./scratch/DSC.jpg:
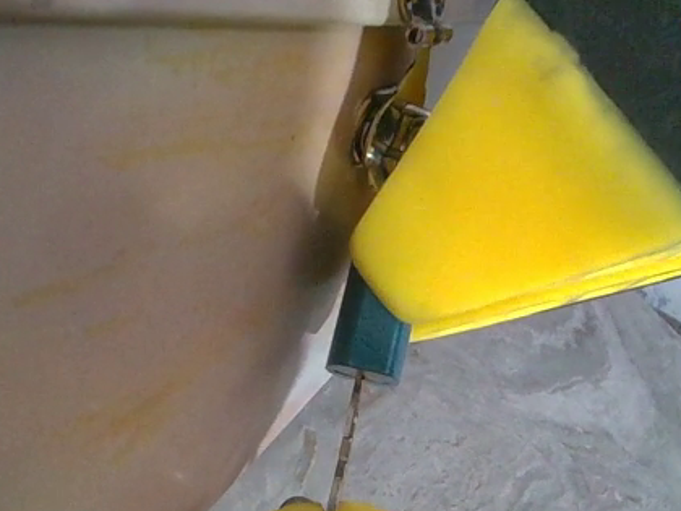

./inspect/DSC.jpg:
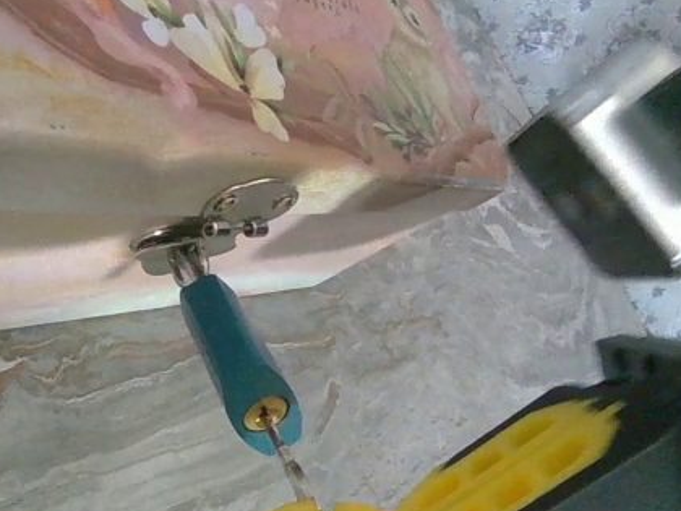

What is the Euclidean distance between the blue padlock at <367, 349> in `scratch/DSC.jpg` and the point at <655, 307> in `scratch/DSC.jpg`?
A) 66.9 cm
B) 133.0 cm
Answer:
A)
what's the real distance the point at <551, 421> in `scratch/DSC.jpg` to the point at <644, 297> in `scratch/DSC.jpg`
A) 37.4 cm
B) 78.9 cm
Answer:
A)
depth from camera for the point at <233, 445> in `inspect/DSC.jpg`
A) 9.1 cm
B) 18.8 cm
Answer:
B)
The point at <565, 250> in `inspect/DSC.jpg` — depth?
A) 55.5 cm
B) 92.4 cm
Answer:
A)
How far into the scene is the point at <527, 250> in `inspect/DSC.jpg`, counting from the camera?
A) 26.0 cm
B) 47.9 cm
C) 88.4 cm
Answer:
B)
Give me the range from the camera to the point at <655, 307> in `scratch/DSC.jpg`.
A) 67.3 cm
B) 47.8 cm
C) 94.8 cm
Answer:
A)
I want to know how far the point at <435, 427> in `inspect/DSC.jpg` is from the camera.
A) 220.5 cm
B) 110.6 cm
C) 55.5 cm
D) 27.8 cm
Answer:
D)
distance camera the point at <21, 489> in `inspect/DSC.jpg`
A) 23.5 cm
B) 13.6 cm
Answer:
B)
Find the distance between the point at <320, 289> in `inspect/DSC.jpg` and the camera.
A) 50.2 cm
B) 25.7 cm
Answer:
B)
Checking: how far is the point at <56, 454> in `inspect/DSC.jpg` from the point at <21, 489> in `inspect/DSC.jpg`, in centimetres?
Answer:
1.1 cm
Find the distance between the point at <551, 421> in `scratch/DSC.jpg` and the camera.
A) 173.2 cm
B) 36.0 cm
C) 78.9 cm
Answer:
B)
